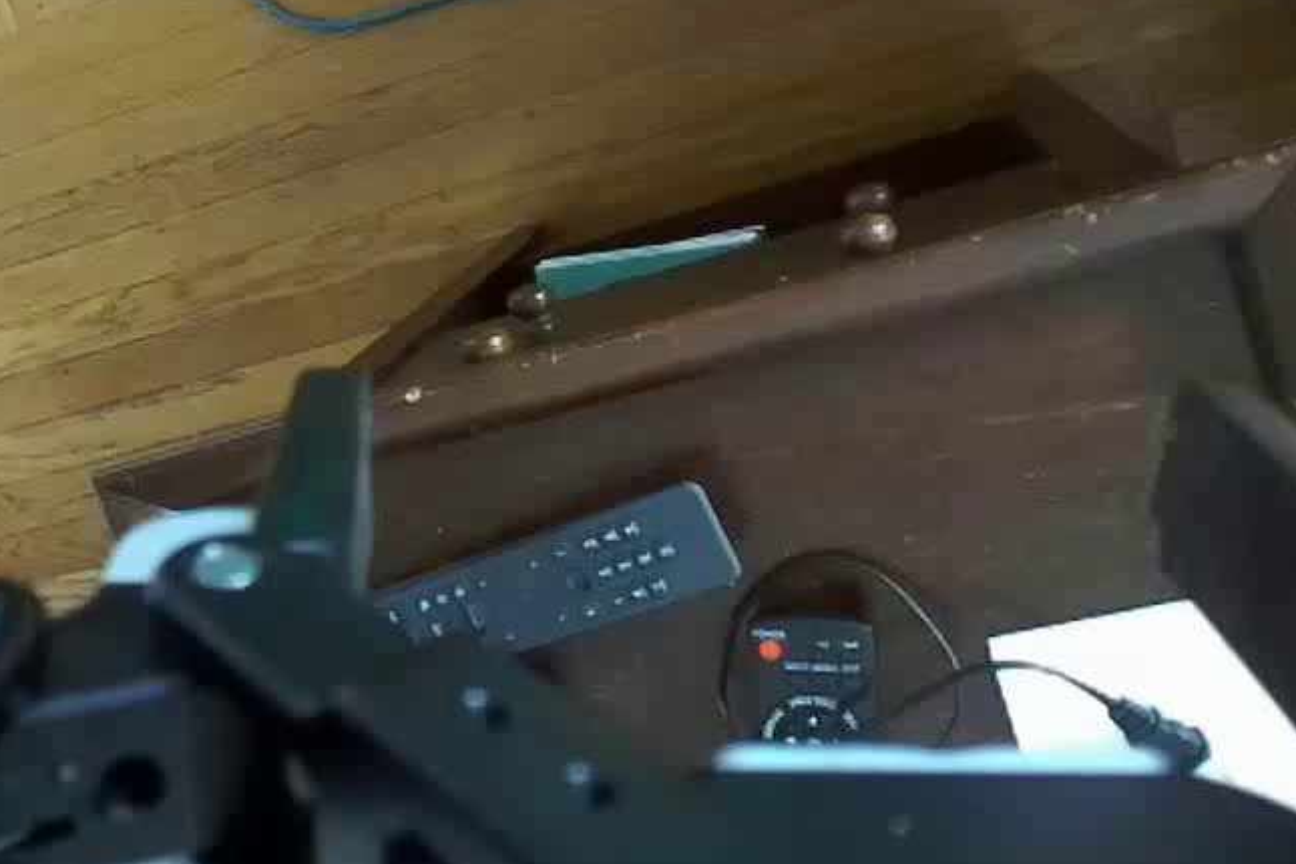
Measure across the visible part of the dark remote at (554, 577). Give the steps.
Real span ≈ 4.5 cm
Edges: (539, 535), (574, 633)
Span in pixels = √((574 − 539)² + (633 − 535)²) = 104 px
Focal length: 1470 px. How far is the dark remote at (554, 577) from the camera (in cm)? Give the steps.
Distance from the camera = focal length × real span / span in pixels = 1470 × 4.5 / 104 = 63.6 cm
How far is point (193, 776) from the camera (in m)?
0.115
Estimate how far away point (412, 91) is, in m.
1.317
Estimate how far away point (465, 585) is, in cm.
62.9
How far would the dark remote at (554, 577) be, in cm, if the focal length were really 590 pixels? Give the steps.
Distance from the camera = focal length × real span / span in pixels = 590 × 4.5 / 104 = 25.5 cm
